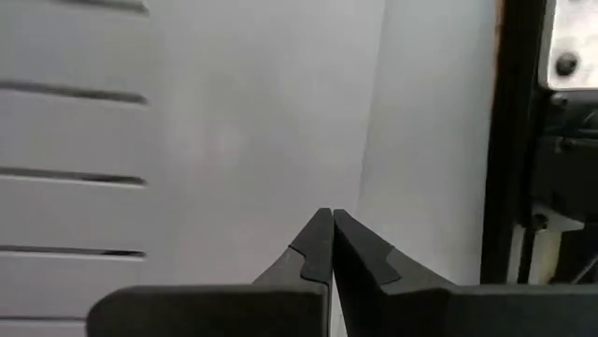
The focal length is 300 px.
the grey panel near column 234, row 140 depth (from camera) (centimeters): 12.9
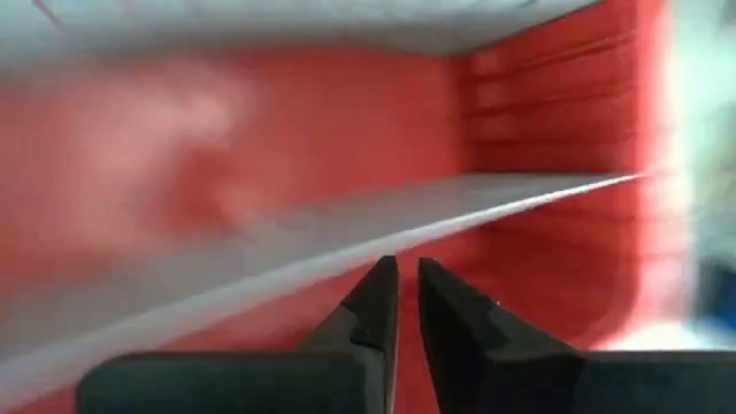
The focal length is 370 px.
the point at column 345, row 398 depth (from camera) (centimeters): 3.6
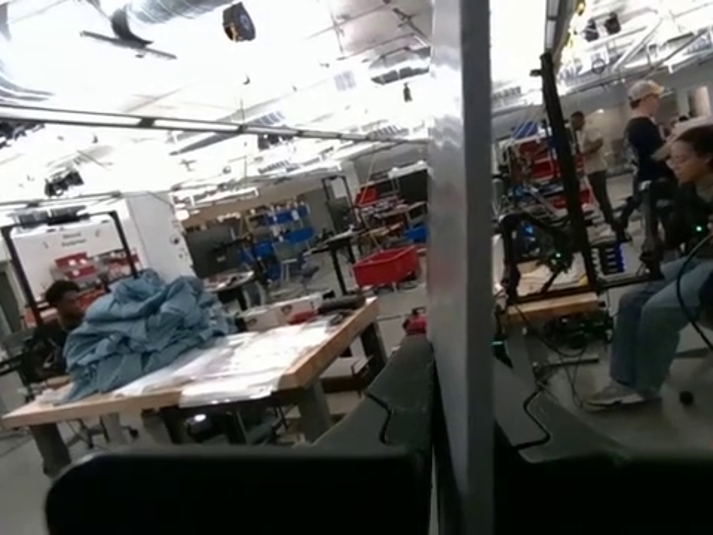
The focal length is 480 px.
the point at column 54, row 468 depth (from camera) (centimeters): 191.4
